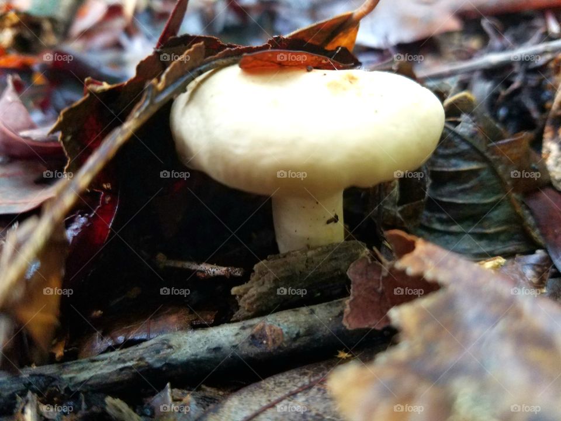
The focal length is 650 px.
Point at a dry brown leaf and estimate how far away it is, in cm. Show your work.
Pixel: (379, 292)
Opposite edges: (345, 309), (421, 277)
Span in pixels = √((421 − 345)² + (309 − 277)²) = 82 px
Real span ≈ 1.3 cm
Distance = focal length × real span ÷ span in pixels = 650 × 1.3 ÷ 82 = 10.3 cm
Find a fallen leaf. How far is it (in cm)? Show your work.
Pixel: (475, 195)
Opposite edges: (461, 115), (489, 256)
Span in pixels = √((489 − 461)² + (256 − 115)²) = 144 px
Real span ≈ 3.0 cm
Distance = focal length × real span ÷ span in pixels = 650 × 3.0 ÷ 144 = 13.5 cm
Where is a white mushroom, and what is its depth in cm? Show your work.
Pixel: (304, 138)
Opposite edges: (175, 140), (439, 135)
Span in pixels = √((439 − 175)² + (140 − 135)²) = 264 px
Real span ≈ 4.2 cm
Distance = focal length × real span ÷ span in pixels = 650 × 4.2 ÷ 264 = 10.3 cm
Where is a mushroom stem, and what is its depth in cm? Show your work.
Pixel: (308, 221)
Opposite edges: (274, 224), (342, 216)
Span in pixels = √((342 − 274)² + (224 − 216)²) = 68 px
Real span ≈ 1.3 cm
Distance = focal length × real span ÷ span in pixels = 650 × 1.3 ÷ 68 = 12.4 cm
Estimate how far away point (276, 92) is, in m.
0.105
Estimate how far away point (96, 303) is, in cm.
12.1
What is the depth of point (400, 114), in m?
0.105
